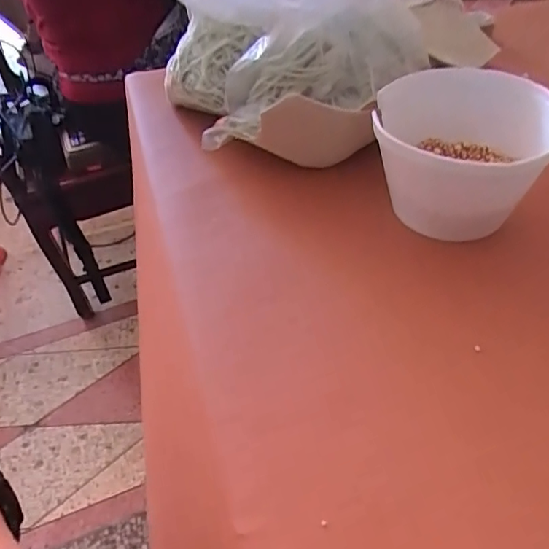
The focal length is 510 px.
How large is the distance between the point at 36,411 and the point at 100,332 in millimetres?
232

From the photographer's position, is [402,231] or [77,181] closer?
[402,231]

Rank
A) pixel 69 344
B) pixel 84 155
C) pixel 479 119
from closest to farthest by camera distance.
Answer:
pixel 479 119 → pixel 84 155 → pixel 69 344

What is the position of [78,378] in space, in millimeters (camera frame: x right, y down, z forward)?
(-467, 249, 1235)

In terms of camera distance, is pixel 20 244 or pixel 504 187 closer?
pixel 504 187

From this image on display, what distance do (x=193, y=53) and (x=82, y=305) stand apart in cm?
103.1

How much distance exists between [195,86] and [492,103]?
0.262 metres

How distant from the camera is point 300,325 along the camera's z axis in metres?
0.448

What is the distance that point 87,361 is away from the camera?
1259 mm

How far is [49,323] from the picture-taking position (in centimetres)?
136.0

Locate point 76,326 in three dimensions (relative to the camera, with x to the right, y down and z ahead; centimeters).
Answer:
(-50.4, 13.3, 132.7)

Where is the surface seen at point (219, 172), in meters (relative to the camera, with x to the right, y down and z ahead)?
(-0.047, -0.087, 0.444)

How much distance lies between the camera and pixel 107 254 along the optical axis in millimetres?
1406

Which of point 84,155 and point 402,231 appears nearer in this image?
point 402,231

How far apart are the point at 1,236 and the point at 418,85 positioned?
1447 mm

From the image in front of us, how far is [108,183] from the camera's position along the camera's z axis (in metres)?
1.095

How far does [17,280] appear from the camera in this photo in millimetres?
1461

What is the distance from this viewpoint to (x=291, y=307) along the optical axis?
0.440m

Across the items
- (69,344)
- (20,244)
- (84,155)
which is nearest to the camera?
(84,155)

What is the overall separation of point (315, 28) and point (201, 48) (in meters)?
0.103

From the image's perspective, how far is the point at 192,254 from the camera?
407mm

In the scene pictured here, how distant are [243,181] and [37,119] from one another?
2.940 feet

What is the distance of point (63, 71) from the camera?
1.027 meters
